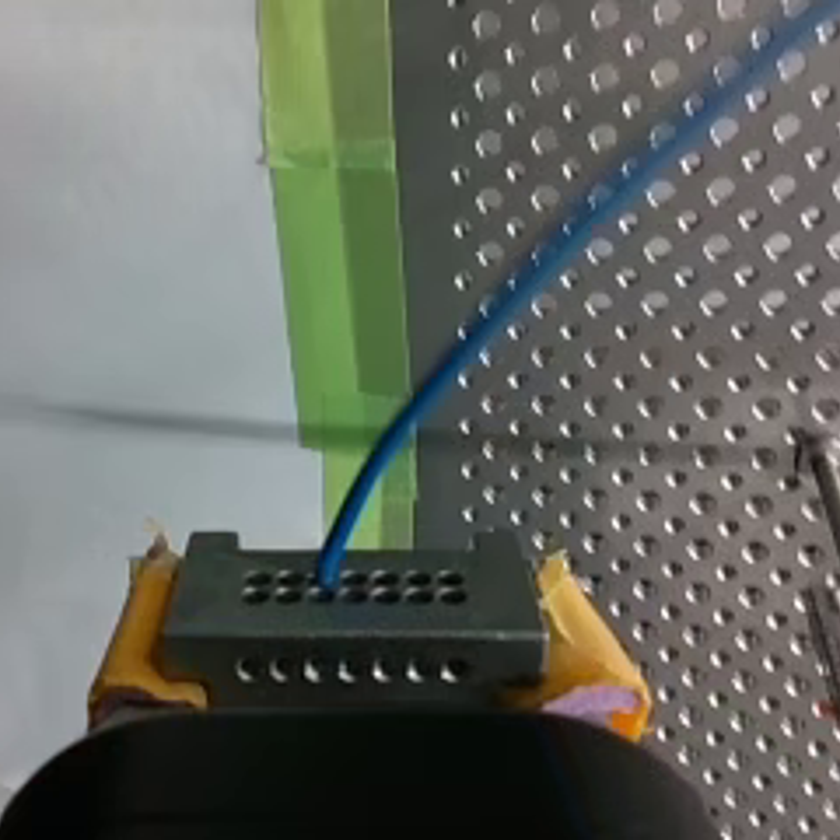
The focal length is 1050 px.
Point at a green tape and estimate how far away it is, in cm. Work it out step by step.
Pixel: (327, 257)
Opposite edges: (282, 259), (401, 253)
Span in pixels = √((401 − 282)² + (259 − 253)²) = 119 px
Actual span ≈ 4.8 cm
Depth = focal length × actual span / span in pixels = 1050 × 4.8 / 119 = 42.4 cm
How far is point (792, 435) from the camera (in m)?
0.394
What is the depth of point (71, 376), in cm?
47.7
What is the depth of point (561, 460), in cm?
42.1
